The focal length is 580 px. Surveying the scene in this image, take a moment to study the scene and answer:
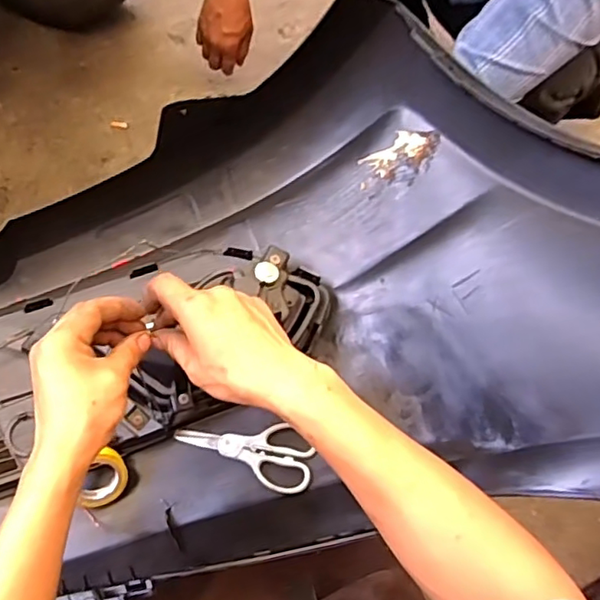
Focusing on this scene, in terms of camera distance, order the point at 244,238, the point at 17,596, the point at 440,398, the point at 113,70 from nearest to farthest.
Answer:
the point at 17,596, the point at 440,398, the point at 244,238, the point at 113,70

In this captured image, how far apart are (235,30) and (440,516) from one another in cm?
98.9

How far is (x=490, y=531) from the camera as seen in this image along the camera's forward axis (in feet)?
1.231

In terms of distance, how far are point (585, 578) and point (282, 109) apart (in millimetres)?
860

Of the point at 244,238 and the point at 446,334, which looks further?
the point at 244,238

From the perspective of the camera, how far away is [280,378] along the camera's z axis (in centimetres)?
40.4

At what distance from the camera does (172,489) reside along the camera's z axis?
60.2 centimetres

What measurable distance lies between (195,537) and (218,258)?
30.7 cm

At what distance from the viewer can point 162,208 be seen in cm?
71.3

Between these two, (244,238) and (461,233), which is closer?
(461,233)

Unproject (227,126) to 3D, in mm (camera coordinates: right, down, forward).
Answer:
(-85, -191, 686)

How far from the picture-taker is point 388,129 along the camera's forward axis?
65.8cm

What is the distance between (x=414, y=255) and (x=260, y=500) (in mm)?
298

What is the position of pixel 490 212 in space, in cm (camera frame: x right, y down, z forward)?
(17.5, -7.7, 59.5)

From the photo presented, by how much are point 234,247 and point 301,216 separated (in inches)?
3.39

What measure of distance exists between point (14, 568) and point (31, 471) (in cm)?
6.7

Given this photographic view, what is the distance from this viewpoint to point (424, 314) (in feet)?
1.995

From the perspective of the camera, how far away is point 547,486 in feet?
1.614

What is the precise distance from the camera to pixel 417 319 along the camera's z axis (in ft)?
2.006

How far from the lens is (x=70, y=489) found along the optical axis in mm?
368

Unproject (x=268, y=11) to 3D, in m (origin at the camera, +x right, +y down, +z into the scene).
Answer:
(-0.084, -0.662, 1.477)

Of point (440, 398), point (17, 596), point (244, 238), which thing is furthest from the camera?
point (244, 238)
